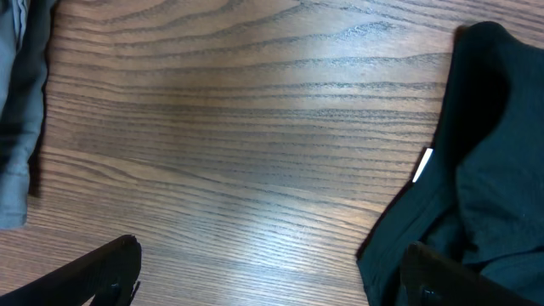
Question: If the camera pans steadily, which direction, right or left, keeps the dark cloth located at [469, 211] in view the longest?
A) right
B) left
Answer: A)

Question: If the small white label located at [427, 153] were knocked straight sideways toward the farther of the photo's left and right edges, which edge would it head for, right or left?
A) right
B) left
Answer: B)

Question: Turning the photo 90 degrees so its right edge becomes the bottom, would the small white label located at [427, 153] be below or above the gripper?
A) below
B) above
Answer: A)

